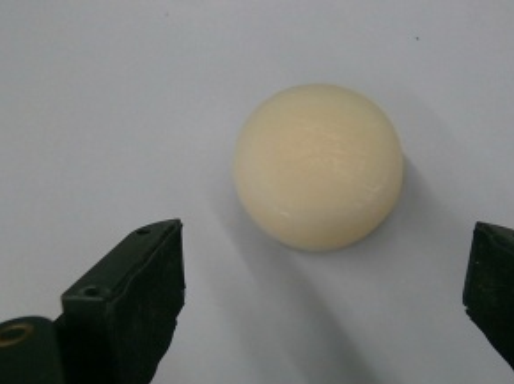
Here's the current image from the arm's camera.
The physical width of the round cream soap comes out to 3 inches.
